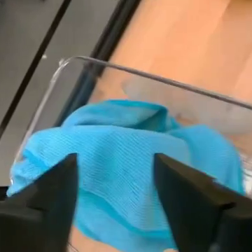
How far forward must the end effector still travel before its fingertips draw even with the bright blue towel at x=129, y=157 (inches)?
0.8 inches.

